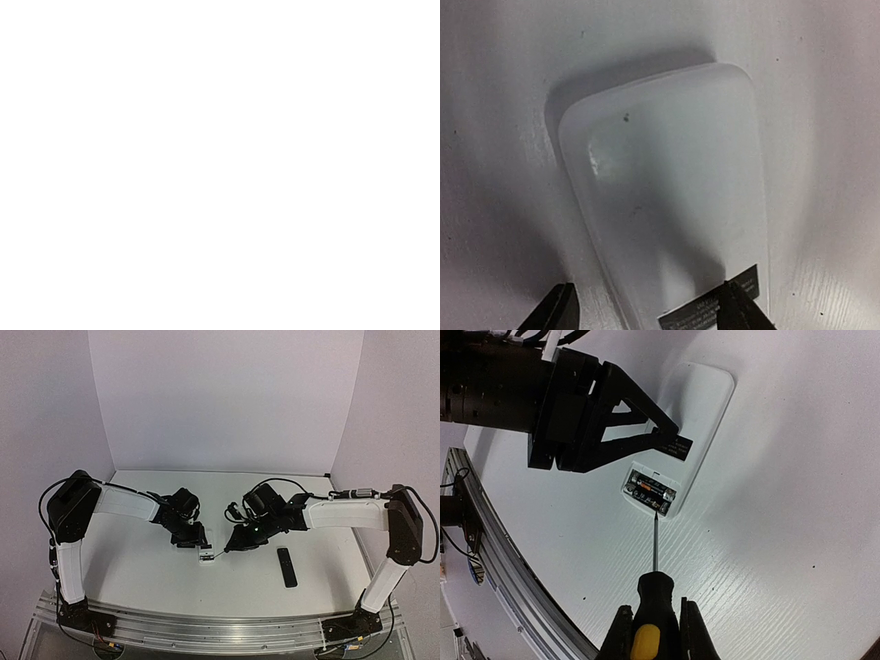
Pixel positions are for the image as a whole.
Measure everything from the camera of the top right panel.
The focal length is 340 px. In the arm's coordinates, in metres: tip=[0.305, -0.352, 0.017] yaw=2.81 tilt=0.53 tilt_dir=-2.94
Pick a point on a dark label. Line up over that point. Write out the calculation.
Dark label: pixel (686, 321)
Where the gripper would land: (645, 301)
Offset right in the picture ≈ 0.010 m
Offset up in the picture ≈ -0.008 m
Picture right, in the arm's axes = (cos(yaw), sin(yaw)) = (cos(2.81), sin(2.81)) = (-0.946, 0.326)
Picture up, in the arm's axes = (-sin(yaw), cos(yaw)) = (-0.326, -0.946)
Move = offset right · picture right + offset up · picture up = 0.010 · (-0.946, 0.326) + (-0.008) · (-0.326, -0.946) = (-0.007, 0.011) m
Goal = tip + move = (0.305, -0.352) + (-0.007, 0.011) = (0.298, -0.341) m
Distance to move = √((-0.007)² + 0.011²) = 0.013 m
Lined up before moving (within 0.02 m)? 0.013 < 0.02, so yes
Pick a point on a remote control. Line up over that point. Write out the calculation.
Remote control: pixel (666, 194)
Where the gripper would land: (645, 301)
Offset right in the picture ≈ 0.002 m
Offset up in the picture ≈ 0.038 m
Picture right, in the arm's axes = (cos(yaw), sin(yaw)) = (cos(2.81), sin(2.81)) = (-0.946, 0.326)
Picture up, in the arm's axes = (-sin(yaw), cos(yaw)) = (-0.326, -0.946)
Move = offset right · picture right + offset up · picture up = 0.002 · (-0.946, 0.326) + 0.038 · (-0.326, -0.946) = (-0.014, -0.035) m
Goal = tip + move = (0.305, -0.352) + (-0.014, -0.035) = (0.291, -0.387) m
Distance to move = √((-0.014)² + (-0.035)²) = 0.038 m
Lined up before moving (within 0.02 m)? 0.038 ≥ 0.02, so no
